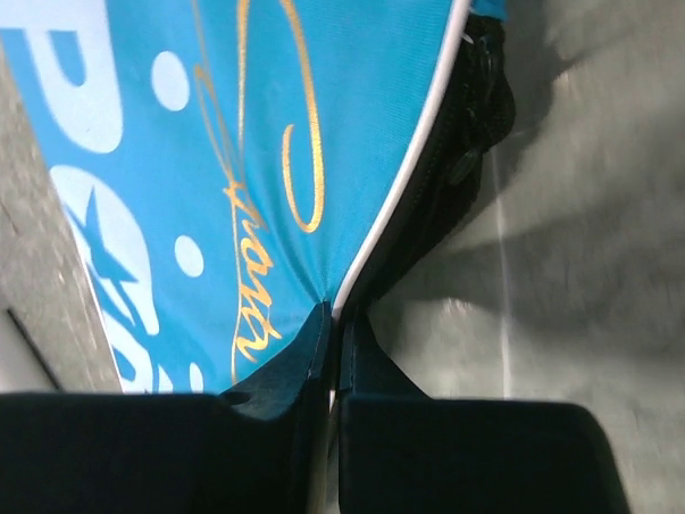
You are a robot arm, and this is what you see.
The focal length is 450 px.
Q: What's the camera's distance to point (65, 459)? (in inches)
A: 1.2 inches
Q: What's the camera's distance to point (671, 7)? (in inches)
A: 3.4 inches
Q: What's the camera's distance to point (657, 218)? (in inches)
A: 4.0 inches
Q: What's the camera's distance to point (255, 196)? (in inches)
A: 6.5 inches
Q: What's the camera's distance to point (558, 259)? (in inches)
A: 4.7 inches
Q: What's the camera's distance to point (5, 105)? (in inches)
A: 12.3 inches
